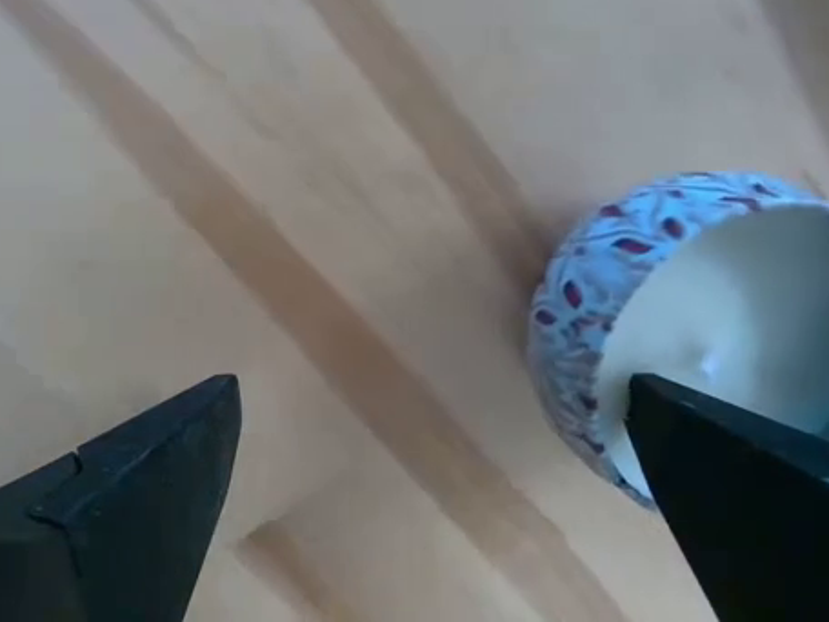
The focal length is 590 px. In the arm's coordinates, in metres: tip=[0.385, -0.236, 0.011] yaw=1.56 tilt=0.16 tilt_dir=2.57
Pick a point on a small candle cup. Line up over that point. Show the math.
Small candle cup: at (728, 286)
Going straight down, the gripper lands at: (433, 366)
Gap right in the image ≈ 0.055 m
Gap up in the image ≈ 0.020 m
Image right, in the arm's axes = (cos(yaw), sin(yaw)) = (cos(1.56), sin(1.56)) = (0.011, 1.000)
Image up, in the arm's axes = (-sin(yaw), cos(yaw)) = (-1.000, 0.011)
Move = gap right × image right + gap up × image up = 0.055 × (0.011, 1.000) + 0.020 × (-1.000, 0.011) = (-0.019, 0.055) m
Goal = tip + move = (0.385, -0.236) + (-0.019, 0.055) = (0.366, -0.181) m
Length of the move = √((-0.019)² + 0.055²) = 0.058 m
Lined up before the move (within 0.02 m)? 0.058 ≥ 0.02, so no
